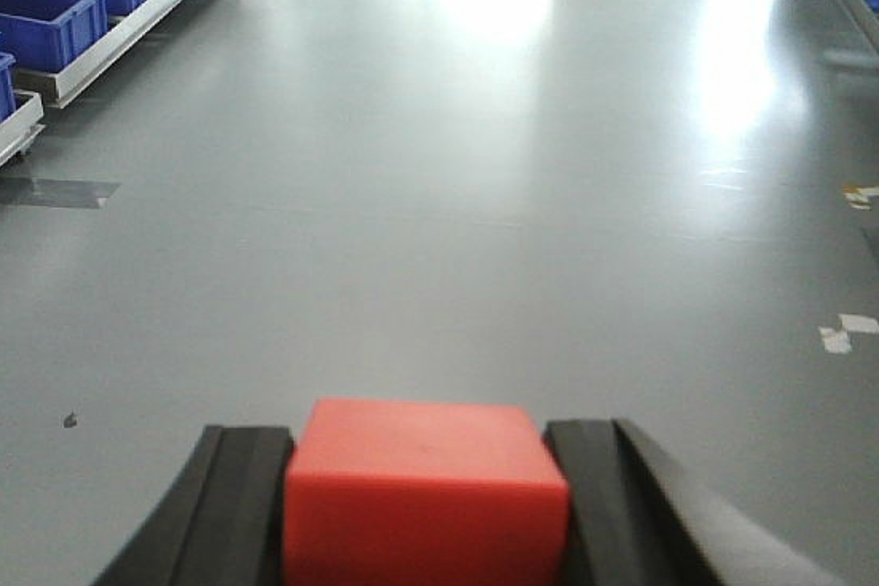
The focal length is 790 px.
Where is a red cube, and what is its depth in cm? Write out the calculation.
Pixel: (426, 510)
Edges: (284, 534), (565, 534)
Apparent size = 565 − 284 = 281 px
Real size ≈ 3.4 cm
Depth = focal length × real size / apparent size = 790 × 3.4 / 281 = 9.6 cm
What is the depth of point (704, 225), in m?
1.882
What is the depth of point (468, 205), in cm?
201.9
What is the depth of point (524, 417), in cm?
11.5
